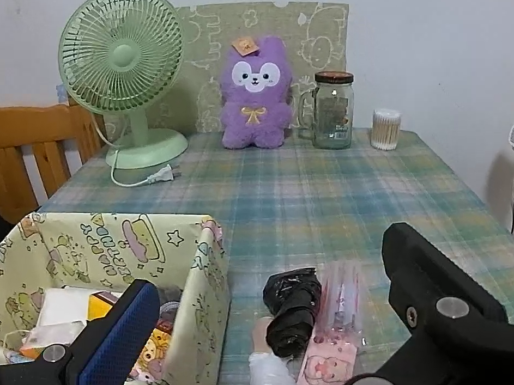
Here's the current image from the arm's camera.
**Question:** The purple plush toy width?
**Answer:** 125 mm

**Question:** how far away is the yellow cartoon-print box at column 100, row 252 from the purple plush toy at column 254, row 82
**Answer:** 433 mm

